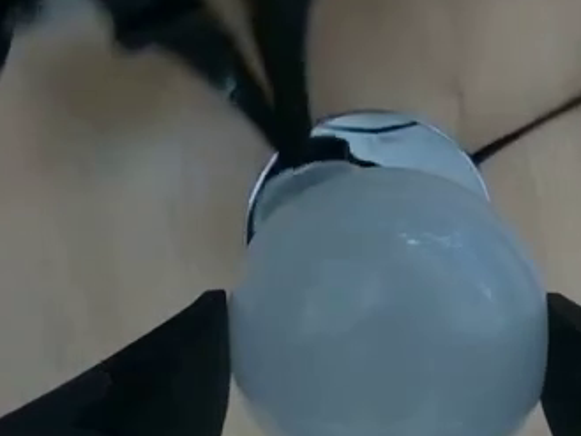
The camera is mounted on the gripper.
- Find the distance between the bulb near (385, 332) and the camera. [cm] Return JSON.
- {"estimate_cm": 9.6}
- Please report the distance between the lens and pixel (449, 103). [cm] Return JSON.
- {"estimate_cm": 23.8}
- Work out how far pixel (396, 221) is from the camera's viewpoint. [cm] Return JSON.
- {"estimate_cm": 9.9}
